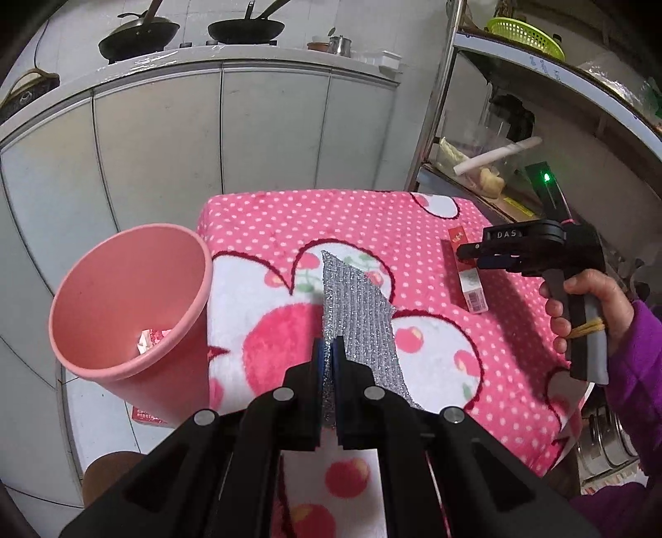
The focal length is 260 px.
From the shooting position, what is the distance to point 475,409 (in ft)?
0.57

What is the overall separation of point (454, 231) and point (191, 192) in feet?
2.52

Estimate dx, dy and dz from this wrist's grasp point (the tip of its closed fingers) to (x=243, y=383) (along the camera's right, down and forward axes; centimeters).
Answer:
(-6.1, 3.8, 3.5)

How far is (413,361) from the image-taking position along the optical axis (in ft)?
0.68

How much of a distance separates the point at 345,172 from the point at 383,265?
2.963 ft

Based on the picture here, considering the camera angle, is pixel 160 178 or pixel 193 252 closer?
pixel 193 252

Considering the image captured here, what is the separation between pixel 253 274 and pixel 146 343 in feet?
0.86

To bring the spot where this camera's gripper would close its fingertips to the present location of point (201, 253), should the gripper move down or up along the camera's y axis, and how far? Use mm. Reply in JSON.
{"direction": "up", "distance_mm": 65}

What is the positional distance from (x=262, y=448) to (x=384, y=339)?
13.3 cm

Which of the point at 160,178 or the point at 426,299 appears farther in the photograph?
the point at 160,178

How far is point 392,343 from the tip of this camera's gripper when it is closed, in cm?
6.6

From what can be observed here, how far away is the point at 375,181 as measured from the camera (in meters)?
1.22

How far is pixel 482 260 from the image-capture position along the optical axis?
28.3cm

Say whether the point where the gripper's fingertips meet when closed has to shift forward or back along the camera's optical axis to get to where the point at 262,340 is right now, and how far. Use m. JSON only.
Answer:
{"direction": "forward", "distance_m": 0.067}

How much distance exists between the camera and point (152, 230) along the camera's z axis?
27.7cm

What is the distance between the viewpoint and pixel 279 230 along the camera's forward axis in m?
0.31

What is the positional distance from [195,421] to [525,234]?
0.877 ft

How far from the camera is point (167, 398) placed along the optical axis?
8.41 inches

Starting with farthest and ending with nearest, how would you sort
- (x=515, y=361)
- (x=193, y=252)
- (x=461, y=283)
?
(x=461, y=283)
(x=193, y=252)
(x=515, y=361)

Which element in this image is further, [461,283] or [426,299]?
[461,283]

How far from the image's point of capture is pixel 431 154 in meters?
0.55

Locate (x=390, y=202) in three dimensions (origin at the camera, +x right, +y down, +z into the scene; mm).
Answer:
(102, -131, 404)

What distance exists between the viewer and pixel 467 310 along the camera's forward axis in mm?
265

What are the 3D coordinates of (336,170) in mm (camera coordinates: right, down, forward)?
(32, -478, 1033)

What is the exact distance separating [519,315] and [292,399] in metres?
0.33

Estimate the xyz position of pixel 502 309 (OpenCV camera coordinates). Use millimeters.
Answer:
(223, 37, 274)

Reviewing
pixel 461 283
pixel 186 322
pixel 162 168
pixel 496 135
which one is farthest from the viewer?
pixel 162 168
